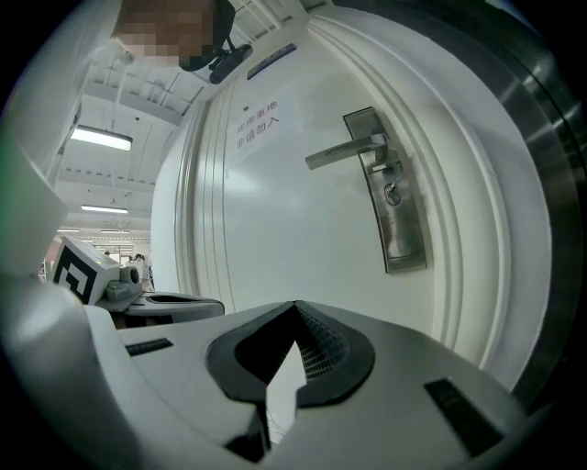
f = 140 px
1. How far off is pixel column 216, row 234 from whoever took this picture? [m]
0.459 meters
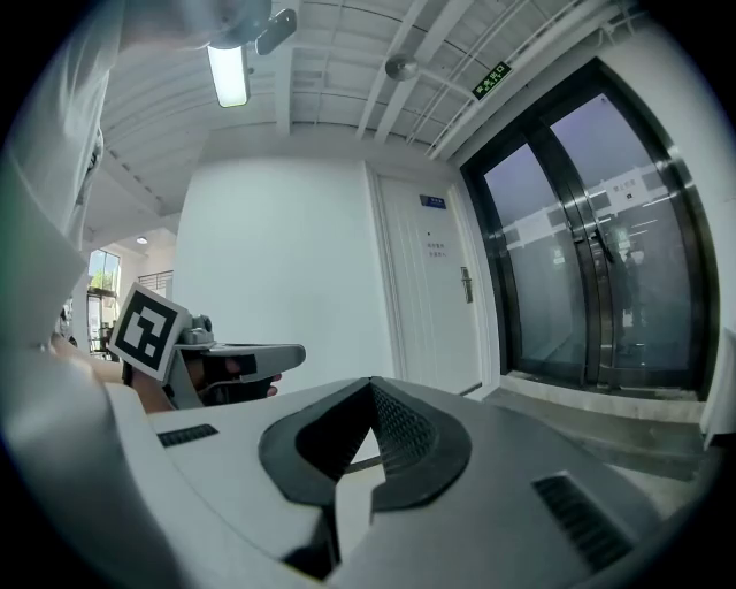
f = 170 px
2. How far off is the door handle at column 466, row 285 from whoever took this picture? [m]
1.474 meters
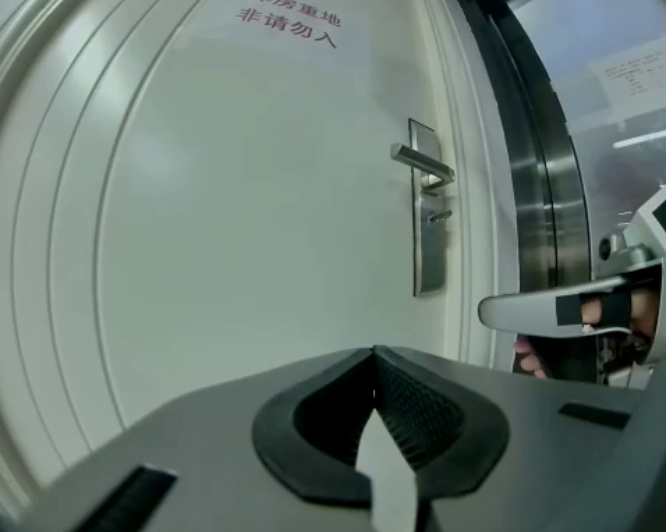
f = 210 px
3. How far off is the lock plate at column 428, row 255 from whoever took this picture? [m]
0.331 meters
